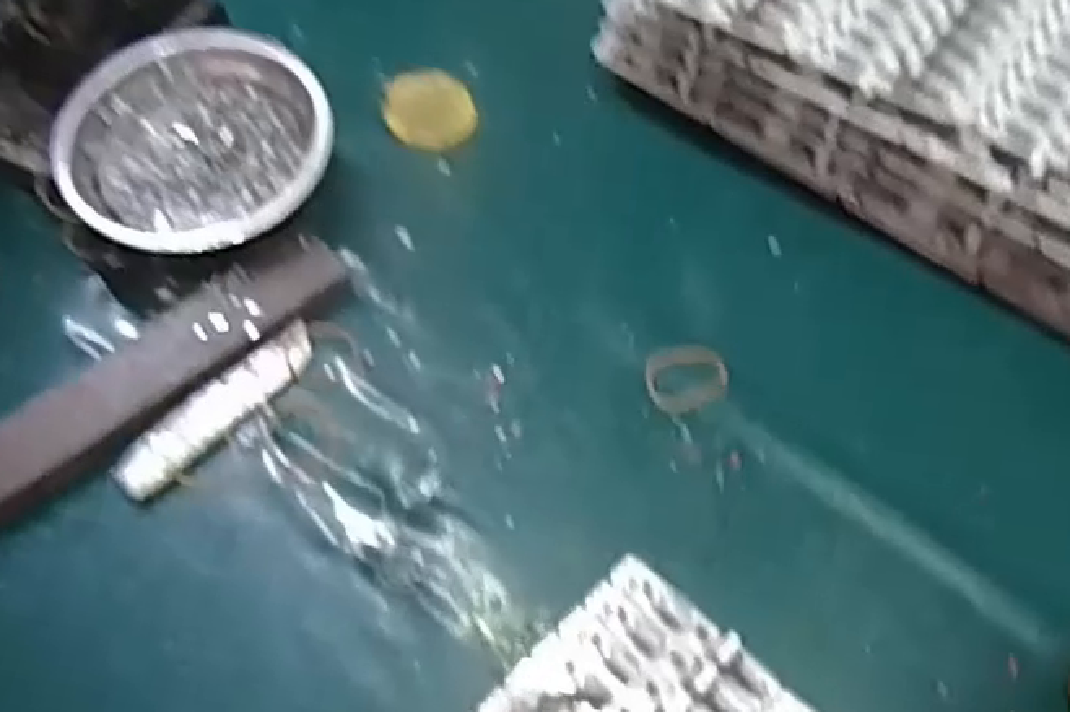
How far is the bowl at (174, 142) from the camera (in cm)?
50.0
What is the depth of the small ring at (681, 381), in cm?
45.9
